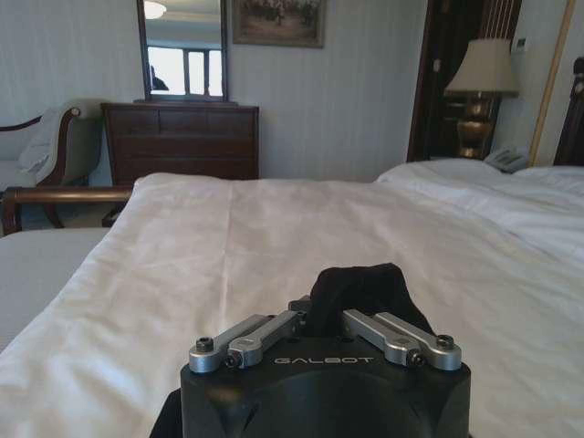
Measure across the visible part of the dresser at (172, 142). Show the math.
Actual size ≈ 113.6 cm
Endpoints: (107, 144), (257, 141)
Size in the image = sqrt((257 - 107)^2 + (144 - 141)^2) = 150 px
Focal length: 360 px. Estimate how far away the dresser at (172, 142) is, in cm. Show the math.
Distance from the camera = focal length * actual size / size in the image = 360 * 113.6 / 150 = 272.6 cm
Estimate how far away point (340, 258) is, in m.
0.76
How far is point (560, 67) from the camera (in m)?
1.95
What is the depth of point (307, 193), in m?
1.26
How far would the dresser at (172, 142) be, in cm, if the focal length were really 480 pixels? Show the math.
Distance from the camera = focal length * actual size / size in the image = 480 * 113.6 / 150 = 363.5 cm
